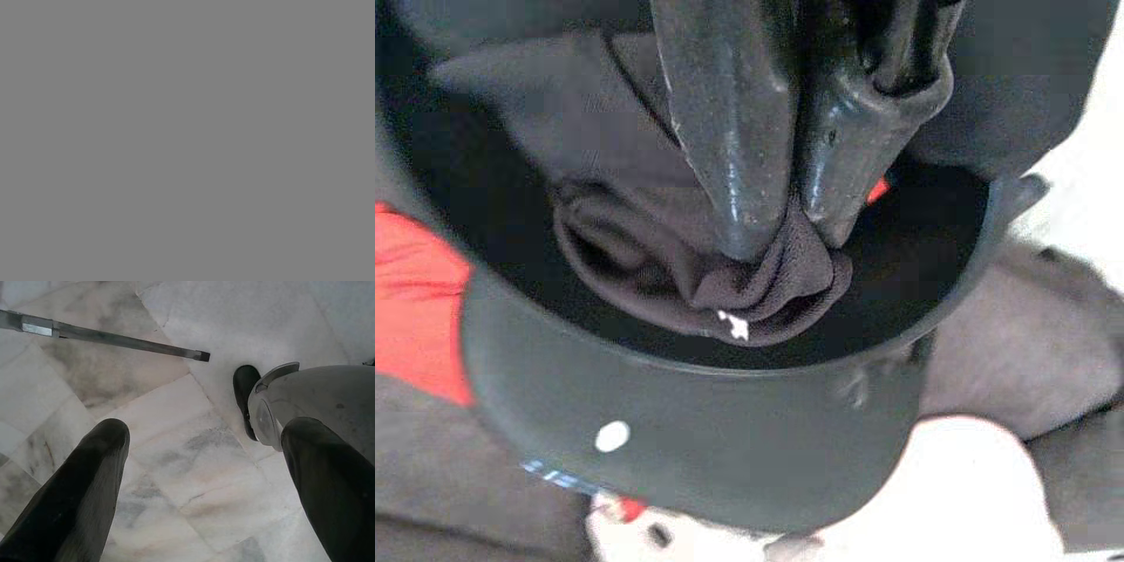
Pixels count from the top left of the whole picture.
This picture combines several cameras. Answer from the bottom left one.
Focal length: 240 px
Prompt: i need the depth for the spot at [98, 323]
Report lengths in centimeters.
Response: 56.4 cm

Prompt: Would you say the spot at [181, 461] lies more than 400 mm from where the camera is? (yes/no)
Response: yes

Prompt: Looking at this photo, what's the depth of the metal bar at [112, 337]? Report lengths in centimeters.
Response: 37.0 cm

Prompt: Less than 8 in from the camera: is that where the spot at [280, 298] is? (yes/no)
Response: no

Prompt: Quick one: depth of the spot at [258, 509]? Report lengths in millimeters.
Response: 641 mm

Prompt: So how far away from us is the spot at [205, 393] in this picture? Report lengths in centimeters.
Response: 57.9 cm

